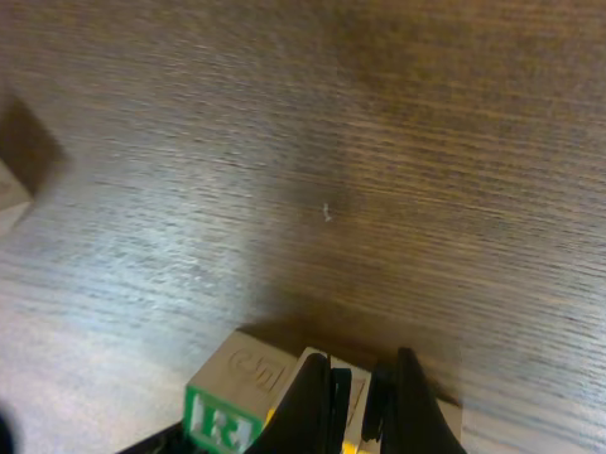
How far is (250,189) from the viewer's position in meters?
0.137

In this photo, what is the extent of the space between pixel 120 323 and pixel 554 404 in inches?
7.01

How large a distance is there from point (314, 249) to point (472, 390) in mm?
71

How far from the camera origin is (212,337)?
0.173 metres

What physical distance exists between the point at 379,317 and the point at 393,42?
0.085 metres

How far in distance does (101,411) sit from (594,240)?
249 mm

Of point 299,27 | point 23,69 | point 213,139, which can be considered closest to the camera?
point 299,27

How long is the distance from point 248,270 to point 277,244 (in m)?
0.018

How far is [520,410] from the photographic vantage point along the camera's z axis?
0.424 feet

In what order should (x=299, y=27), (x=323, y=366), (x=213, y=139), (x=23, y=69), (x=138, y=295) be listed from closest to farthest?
(x=323, y=366) → (x=299, y=27) → (x=213, y=139) → (x=23, y=69) → (x=138, y=295)

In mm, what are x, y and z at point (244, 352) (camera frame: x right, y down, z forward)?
(-22, 48, 158)

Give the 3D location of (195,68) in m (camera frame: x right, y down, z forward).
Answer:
(-0.033, -0.048, 0.127)

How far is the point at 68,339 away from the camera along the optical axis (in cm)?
21.6

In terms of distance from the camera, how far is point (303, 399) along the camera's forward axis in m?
0.074

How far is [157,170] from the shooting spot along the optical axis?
0.489ft

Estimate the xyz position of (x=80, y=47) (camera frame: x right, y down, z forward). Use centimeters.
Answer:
(-7.4, -6.0, 14.1)

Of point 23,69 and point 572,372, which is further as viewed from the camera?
point 23,69

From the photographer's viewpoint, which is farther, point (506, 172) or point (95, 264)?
point (95, 264)

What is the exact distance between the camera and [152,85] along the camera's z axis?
0.136 metres

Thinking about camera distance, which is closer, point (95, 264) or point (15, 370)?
point (95, 264)

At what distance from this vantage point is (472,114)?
10.1 centimetres

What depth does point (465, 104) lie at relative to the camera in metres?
0.101

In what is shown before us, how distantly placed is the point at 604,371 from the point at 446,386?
0.047 m
